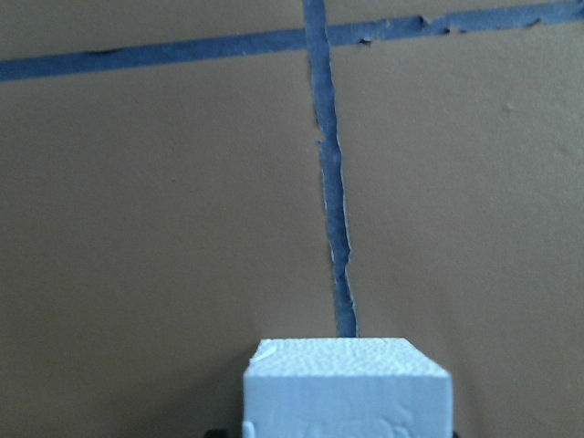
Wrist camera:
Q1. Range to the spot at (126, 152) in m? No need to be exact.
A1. About 0.19 m

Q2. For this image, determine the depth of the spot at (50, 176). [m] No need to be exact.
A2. About 0.19 m

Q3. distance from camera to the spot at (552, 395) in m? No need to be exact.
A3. About 0.17 m

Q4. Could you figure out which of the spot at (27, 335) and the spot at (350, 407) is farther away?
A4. The spot at (27, 335)

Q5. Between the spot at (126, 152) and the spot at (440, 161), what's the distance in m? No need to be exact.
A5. About 0.14 m

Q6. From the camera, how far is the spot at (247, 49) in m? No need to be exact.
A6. About 0.19 m

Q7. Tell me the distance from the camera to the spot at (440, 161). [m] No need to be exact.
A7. About 0.18 m

